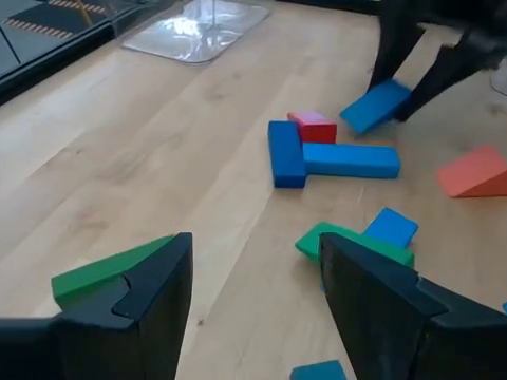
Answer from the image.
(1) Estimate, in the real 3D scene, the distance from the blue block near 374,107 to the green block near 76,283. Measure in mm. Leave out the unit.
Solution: 273
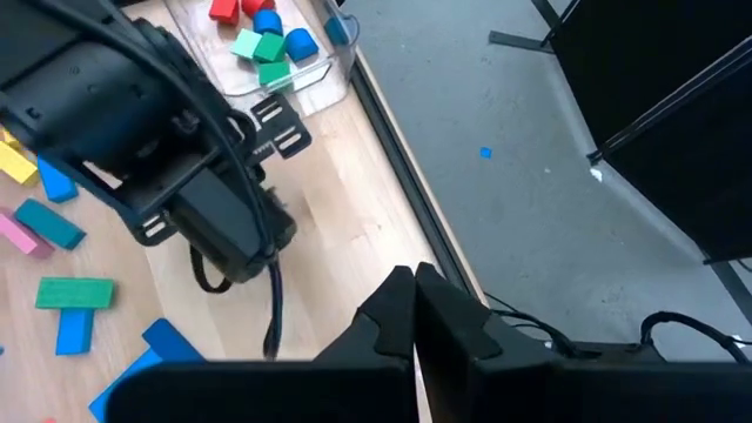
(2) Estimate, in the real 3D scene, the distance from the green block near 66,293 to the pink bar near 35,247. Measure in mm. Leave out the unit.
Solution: 67
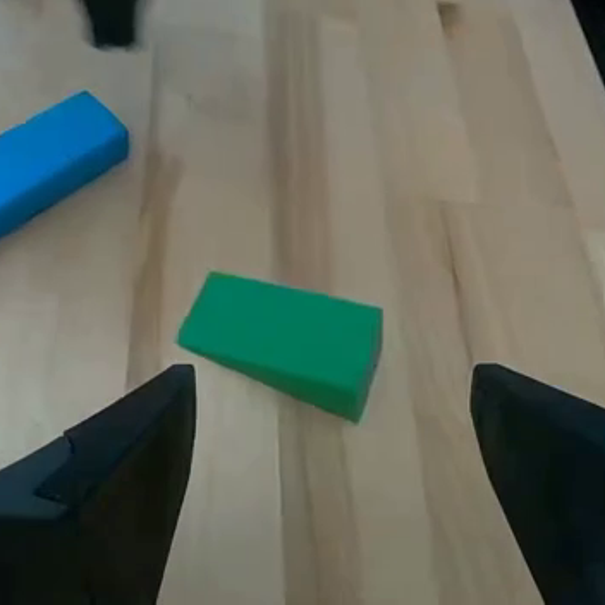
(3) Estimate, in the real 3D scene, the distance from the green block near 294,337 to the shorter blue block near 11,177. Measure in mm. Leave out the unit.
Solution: 103
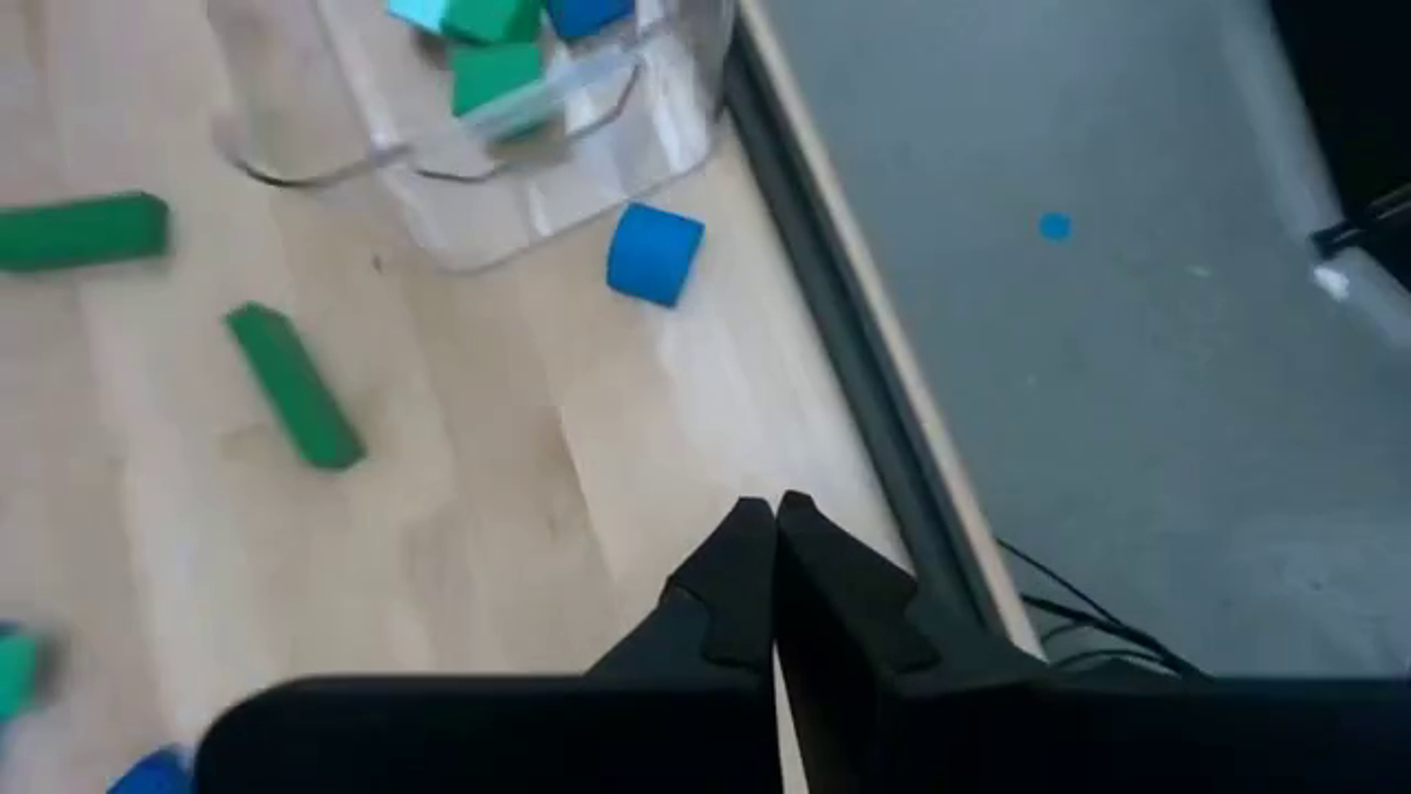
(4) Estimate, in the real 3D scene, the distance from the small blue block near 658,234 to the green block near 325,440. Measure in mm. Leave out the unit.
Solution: 157
